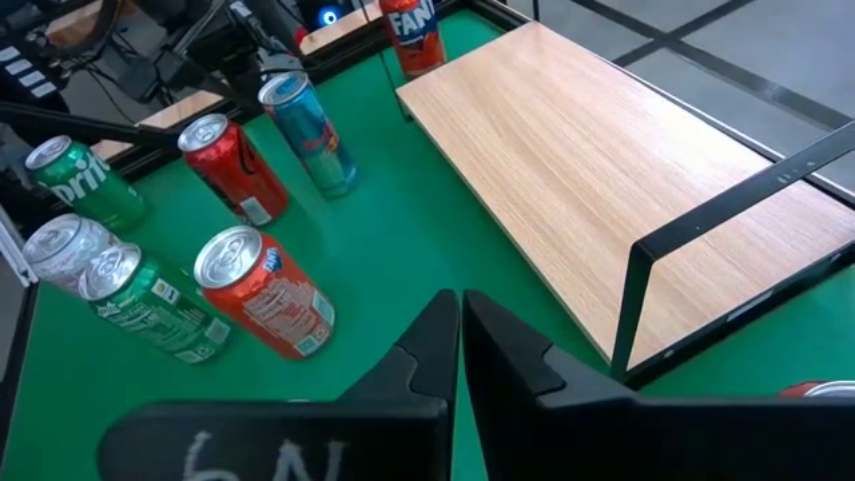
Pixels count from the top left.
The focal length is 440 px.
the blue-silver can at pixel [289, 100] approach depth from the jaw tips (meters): 0.327
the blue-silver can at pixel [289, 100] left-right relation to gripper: left
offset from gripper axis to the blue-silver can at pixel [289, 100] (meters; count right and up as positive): (-0.137, 0.035)
